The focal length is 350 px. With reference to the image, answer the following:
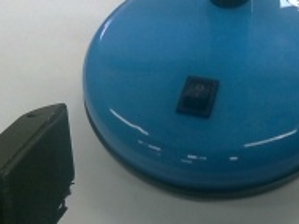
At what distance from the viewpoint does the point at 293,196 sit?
0.489ft

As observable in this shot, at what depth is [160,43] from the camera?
0.182 meters

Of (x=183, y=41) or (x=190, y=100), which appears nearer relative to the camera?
(x=190, y=100)

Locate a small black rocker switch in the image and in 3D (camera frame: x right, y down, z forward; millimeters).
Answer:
(197, 96), at (22, -7, 157)

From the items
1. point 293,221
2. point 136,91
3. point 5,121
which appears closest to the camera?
point 293,221

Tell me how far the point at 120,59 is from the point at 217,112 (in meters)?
0.059

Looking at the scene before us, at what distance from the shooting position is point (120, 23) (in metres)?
0.196

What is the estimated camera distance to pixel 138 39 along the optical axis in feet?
0.611

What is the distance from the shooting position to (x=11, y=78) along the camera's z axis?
21.9 cm

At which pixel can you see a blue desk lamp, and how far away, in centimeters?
[218, 80], 16.3 centimeters

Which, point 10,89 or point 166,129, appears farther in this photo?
point 10,89

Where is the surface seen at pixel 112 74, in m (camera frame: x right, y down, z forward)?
(-0.018, -0.019, 0.175)

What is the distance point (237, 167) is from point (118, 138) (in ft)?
0.181

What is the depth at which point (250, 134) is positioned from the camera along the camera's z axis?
14.5 centimetres

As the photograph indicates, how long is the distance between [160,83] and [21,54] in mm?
110

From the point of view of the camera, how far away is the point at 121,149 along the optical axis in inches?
6.33

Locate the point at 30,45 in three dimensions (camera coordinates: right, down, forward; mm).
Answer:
(-77, -44, 235)

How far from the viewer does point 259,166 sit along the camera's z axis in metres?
0.143

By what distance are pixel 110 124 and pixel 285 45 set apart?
0.095 metres
